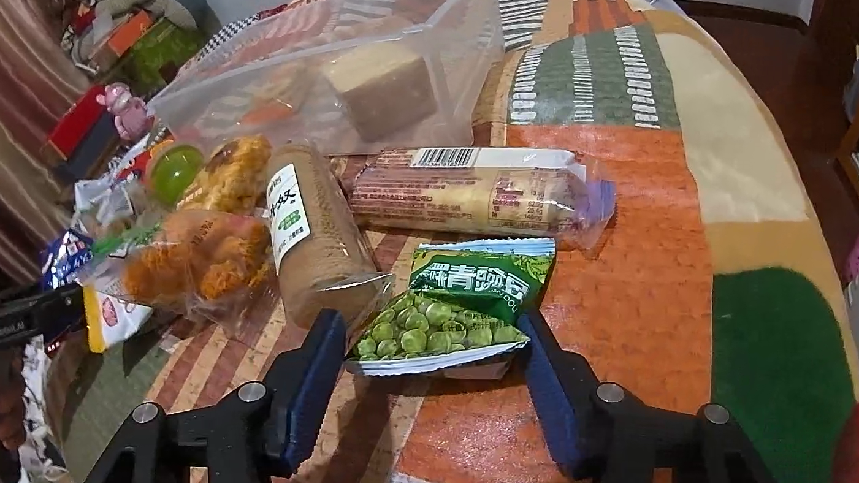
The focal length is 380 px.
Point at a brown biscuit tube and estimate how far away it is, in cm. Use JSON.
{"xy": [309, 237], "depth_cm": 14.1}
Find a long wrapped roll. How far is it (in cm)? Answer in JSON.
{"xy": [474, 195], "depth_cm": 15.2}
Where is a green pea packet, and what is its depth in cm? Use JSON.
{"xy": [470, 304], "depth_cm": 12.1}
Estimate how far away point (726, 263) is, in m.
0.119
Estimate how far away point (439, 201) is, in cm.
15.9
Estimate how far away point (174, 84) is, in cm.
25.8
